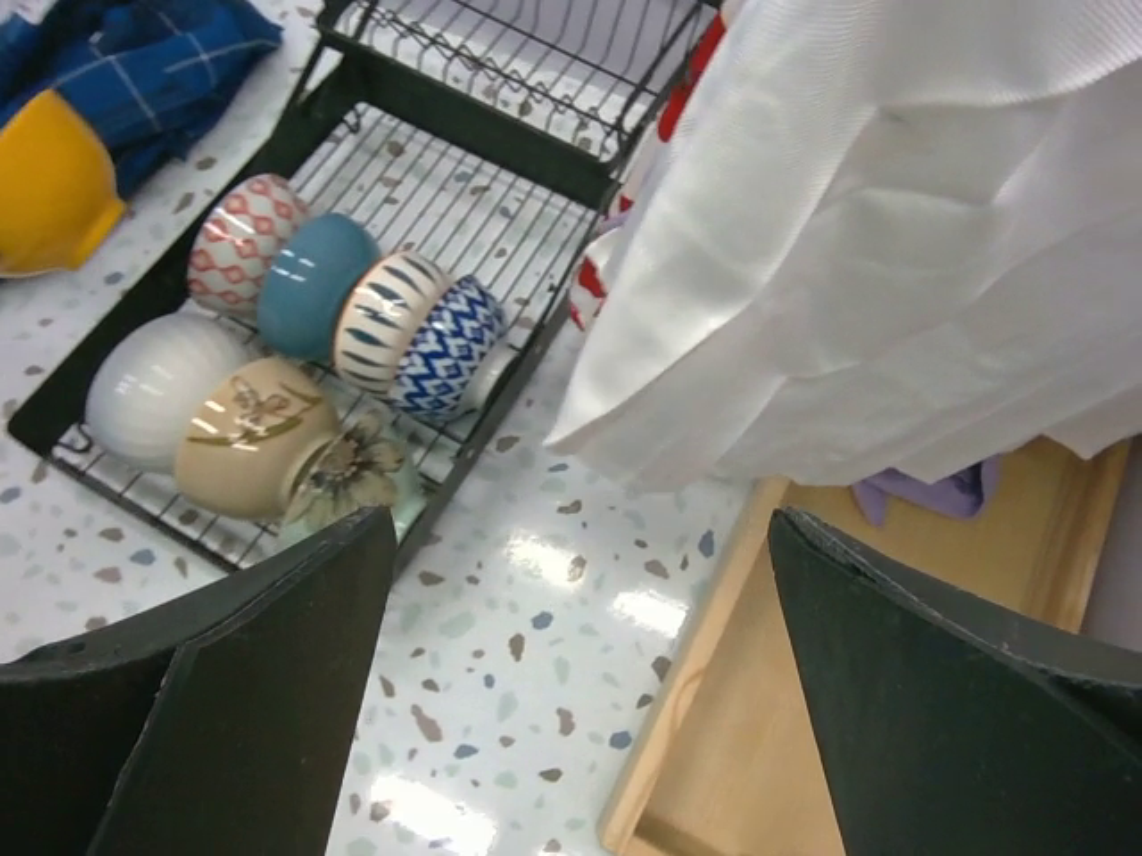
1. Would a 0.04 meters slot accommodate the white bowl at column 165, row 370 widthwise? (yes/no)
no
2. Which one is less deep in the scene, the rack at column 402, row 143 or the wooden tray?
the wooden tray
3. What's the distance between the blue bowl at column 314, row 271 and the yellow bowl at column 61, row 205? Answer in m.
0.146 meters
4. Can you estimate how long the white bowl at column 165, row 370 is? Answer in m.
0.109 meters
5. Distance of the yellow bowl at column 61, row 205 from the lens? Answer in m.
0.370 meters
